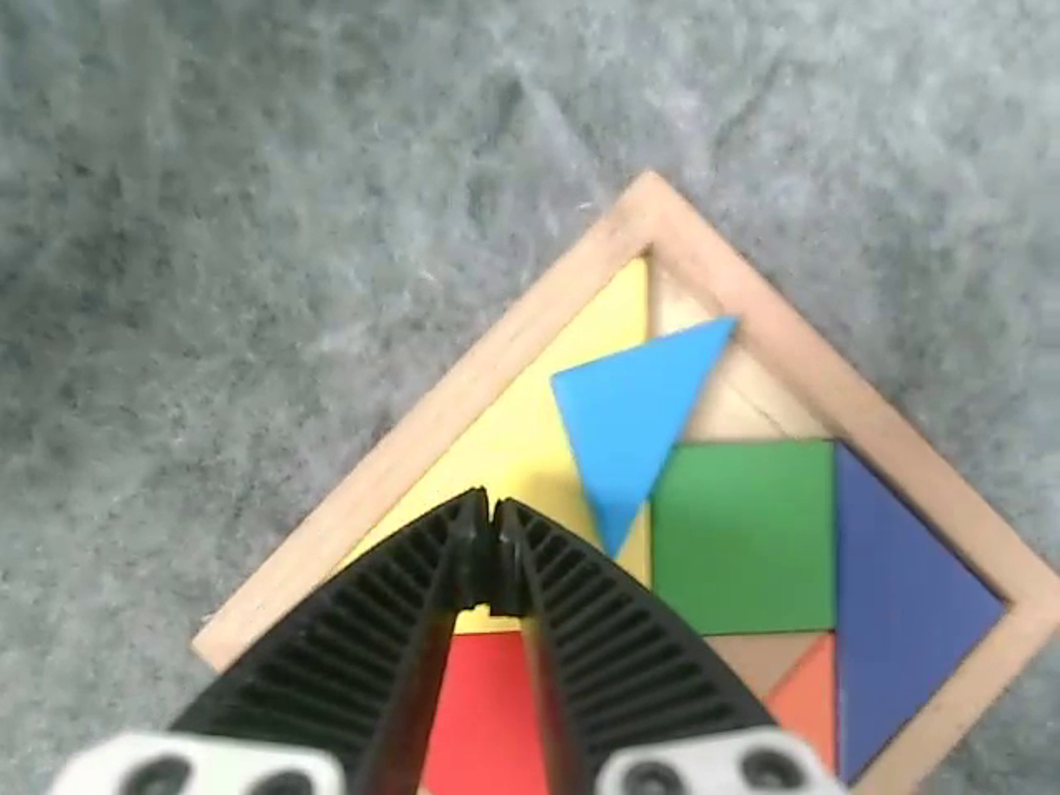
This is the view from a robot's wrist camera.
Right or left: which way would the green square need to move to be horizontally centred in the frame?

left

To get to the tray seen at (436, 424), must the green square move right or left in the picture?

left

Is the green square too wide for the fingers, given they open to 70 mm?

no

